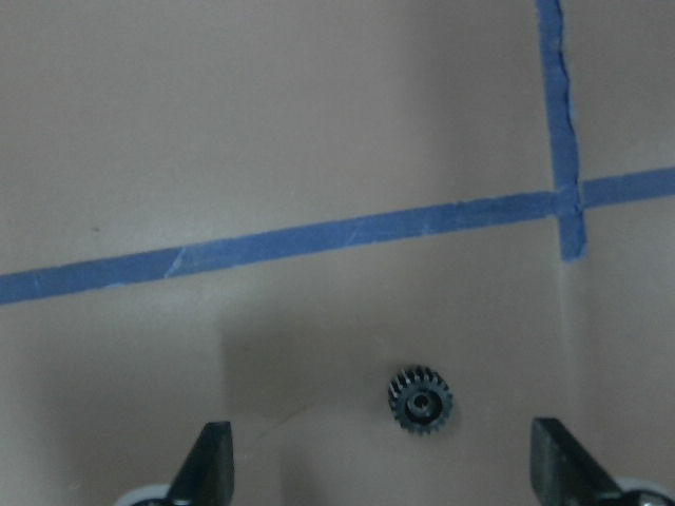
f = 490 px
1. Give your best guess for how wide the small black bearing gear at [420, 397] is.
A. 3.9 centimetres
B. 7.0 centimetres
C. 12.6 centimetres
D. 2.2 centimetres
D
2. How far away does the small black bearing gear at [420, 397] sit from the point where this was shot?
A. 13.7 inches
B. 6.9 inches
B
